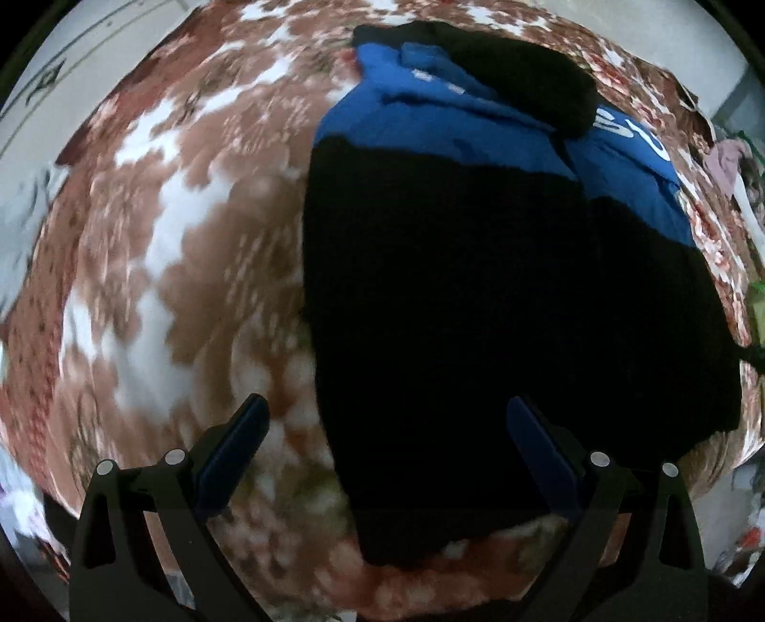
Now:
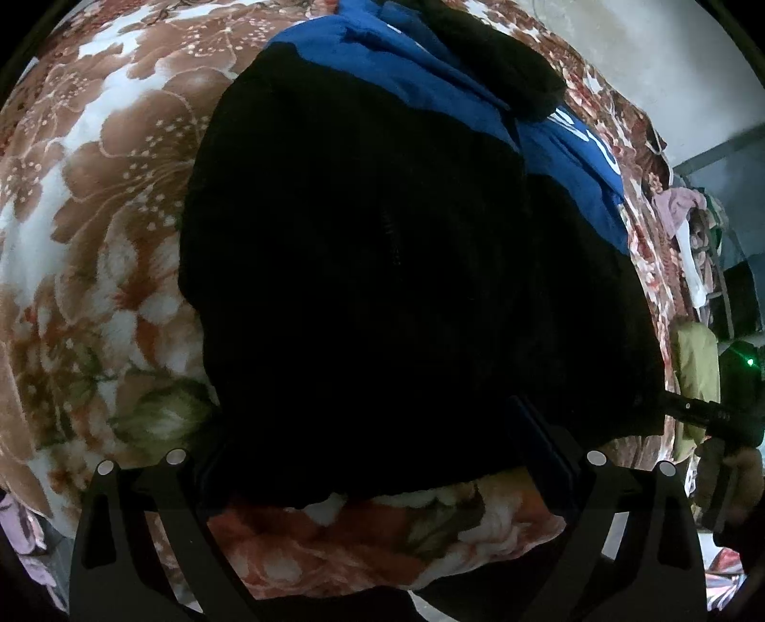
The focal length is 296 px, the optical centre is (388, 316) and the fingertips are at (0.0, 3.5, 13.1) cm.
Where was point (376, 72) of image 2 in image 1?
[427, 138]
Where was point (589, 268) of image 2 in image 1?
[662, 282]
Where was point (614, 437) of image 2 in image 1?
[698, 439]
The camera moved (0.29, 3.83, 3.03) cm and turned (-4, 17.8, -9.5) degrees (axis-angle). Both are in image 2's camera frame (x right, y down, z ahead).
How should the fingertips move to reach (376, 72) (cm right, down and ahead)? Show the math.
Same point in image 1: (427, 138)
Lens distortion: too large to triangulate
Estimated depth ≈ 18.9 cm
Right of the camera ≈ -1.0 cm
Down from the camera ≈ -21.0 cm
Offset = (right, down, depth) − fingertips = (-1.0, -21.0, 18.9) − (0.0, 3.5, 13.1) = (-1.0, -24.5, 5.8) cm
If I closed now, would that point be between the fingertips? no
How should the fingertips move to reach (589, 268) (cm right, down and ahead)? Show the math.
Same point in image 1: (662, 282)
Lens distortion: too large to triangulate
Estimated depth ≈ 25.0 cm
Right of the camera ≈ 20.7 cm
Down from the camera ≈ -5.0 cm
Offset = (right, down, depth) − fingertips = (20.7, -5.0, 25.0) − (0.0, 3.5, 13.1) = (20.7, -8.5, 11.9) cm
If I closed now, would that point be between the fingertips? no
